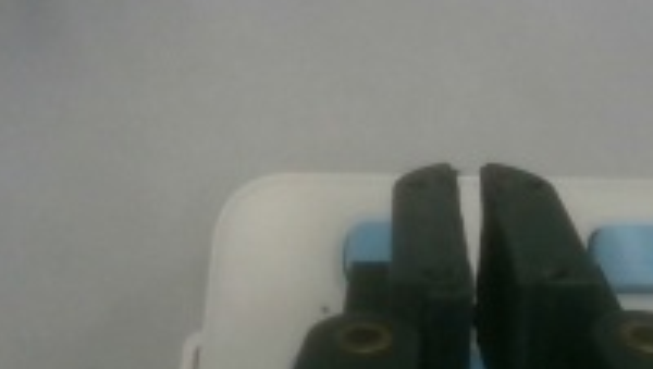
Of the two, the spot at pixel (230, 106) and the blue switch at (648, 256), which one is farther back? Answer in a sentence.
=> Between the blue switch at (648, 256) and the spot at pixel (230, 106), the one that lies farther from the camera is the spot at pixel (230, 106).
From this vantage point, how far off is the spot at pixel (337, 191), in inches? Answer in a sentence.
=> The spot at pixel (337, 191) is at a depth of 5.0 in.
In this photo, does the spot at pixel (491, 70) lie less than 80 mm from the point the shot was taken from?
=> nope
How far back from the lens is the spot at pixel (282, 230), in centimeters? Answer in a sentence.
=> The distance between the lens and the spot at pixel (282, 230) is 12.4 cm.
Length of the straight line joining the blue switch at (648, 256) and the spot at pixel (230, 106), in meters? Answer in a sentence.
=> From the blue switch at (648, 256) to the spot at pixel (230, 106) it is 0.096 m.
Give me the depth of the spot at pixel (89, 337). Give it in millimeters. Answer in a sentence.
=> From the lens, the spot at pixel (89, 337) is about 149 mm away.
